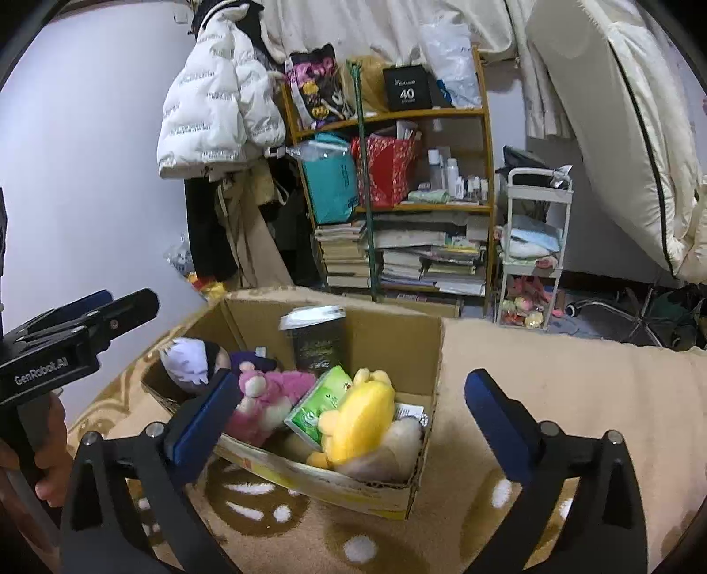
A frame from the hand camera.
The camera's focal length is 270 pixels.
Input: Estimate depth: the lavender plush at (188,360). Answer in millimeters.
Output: The lavender plush at (188,360) sits about 196mm away.
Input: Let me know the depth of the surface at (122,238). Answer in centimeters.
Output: Depth: 83.4cm.
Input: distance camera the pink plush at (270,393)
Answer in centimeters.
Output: The pink plush at (270,393) sits about 20.5cm away.
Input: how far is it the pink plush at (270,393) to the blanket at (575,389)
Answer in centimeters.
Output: Roughly 32.9cm in a straight line.
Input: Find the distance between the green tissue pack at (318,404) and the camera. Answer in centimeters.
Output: Estimated at 22.4cm.
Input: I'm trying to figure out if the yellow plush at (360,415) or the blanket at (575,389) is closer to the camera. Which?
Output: Pretty sure it's the yellow plush.
